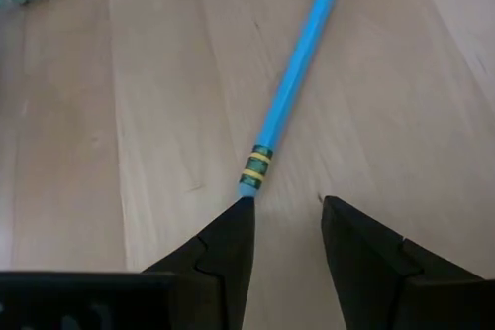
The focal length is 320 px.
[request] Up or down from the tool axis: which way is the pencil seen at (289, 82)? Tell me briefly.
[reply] You'd move up.
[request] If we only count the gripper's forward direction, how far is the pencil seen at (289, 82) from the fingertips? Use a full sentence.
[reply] Along the tool axis, the pencil seen at (289, 82) sits beyond the tool tip by 31 mm.
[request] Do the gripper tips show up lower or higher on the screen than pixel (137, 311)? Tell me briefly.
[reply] In the picture, the gripper tips appear higher than pixel (137, 311).
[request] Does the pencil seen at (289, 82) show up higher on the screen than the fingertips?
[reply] Yes.
